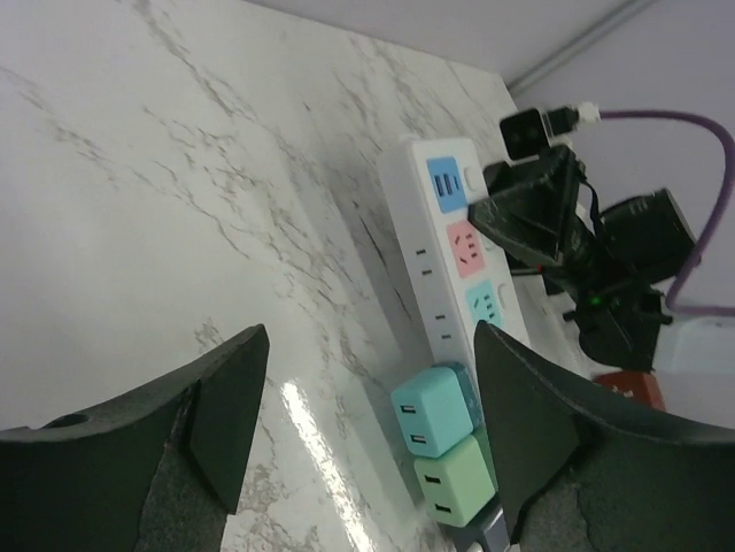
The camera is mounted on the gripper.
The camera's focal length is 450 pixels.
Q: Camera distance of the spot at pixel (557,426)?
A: ~0.083 m
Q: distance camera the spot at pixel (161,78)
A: ~0.257 m
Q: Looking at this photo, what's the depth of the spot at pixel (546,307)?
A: ~0.527 m
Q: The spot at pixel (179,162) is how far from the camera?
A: ~0.246 m
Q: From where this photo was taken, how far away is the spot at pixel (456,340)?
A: ~0.278 m
